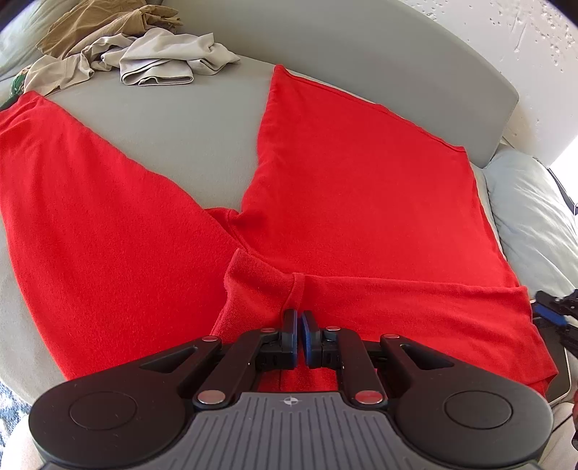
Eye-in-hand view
farther from camera: the grey sofa seat @ 188,123 or the backrest @ 361,54?
=> The backrest
Distance of the surface at 116,268 from the lens in m? No need to be exact.
=> Around 0.13m
Is the surface at 318,295 more than 0.3m from where the picture was taken?
=> No
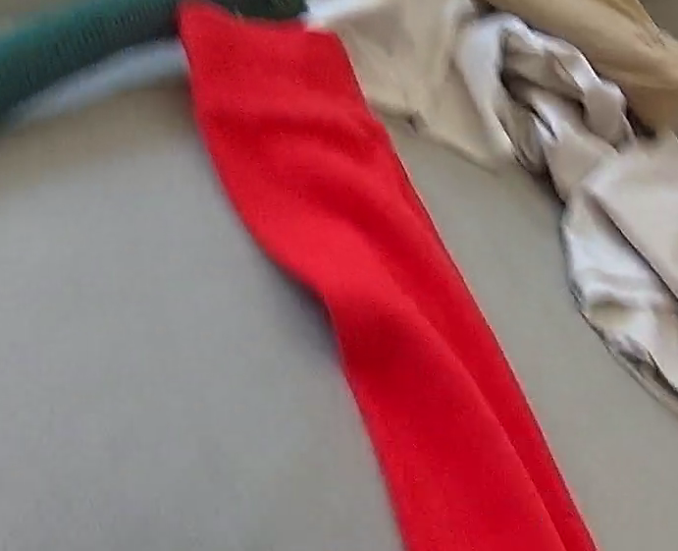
farther from camera: the surface at 58,131 or the surface at 142,372?
=> The surface at 58,131
Distance of the surface at 97,29 from the lens in m? No need to be exact.
=> Around 0.22m
Is the surface at 285,523 more than 0.09m from where the picture was taken?
=> Yes
